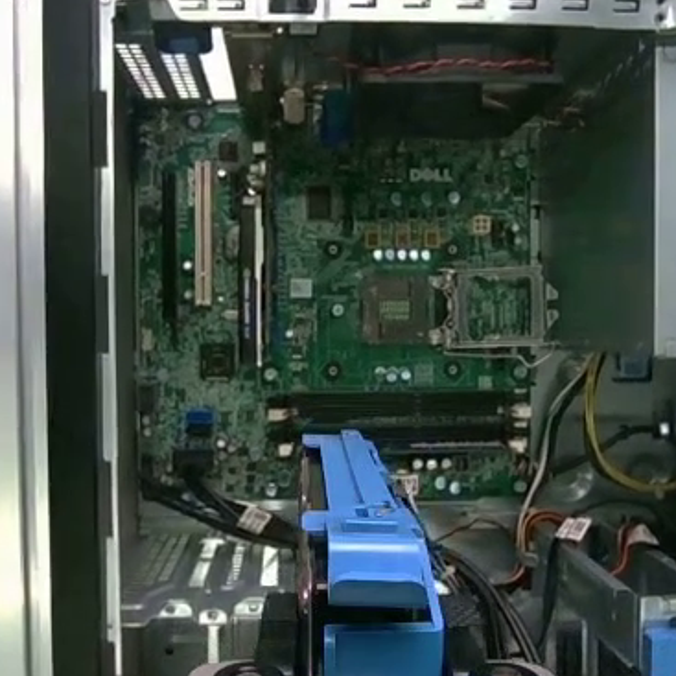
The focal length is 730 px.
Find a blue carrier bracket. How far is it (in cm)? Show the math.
Location: (384, 651)
Endpoints: (330, 609), (437, 599)
Span in pixels = √((437 - 330)² + (609 - 599)²) = 107 px
Real span ≈ 2.0 cm
Distance = focal length × real span / span in pixels = 730 × 2.0 / 107 = 13.6 cm
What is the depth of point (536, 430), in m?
0.465
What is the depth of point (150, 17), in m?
0.304
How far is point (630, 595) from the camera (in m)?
0.327
